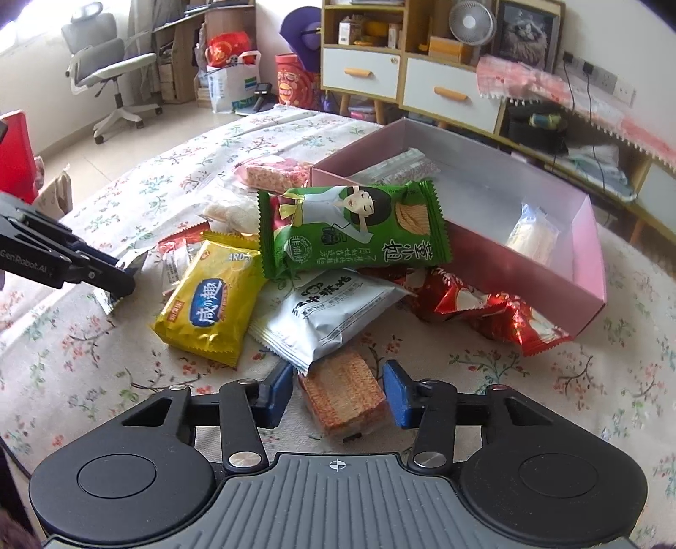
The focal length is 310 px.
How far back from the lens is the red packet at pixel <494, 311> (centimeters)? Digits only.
17.4
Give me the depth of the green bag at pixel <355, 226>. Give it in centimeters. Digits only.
17.1
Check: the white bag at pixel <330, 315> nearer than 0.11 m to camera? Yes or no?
no
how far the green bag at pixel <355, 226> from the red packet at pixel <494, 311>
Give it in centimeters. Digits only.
9.7
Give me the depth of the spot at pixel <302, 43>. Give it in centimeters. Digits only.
108.3
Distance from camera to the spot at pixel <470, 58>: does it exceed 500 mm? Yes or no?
yes
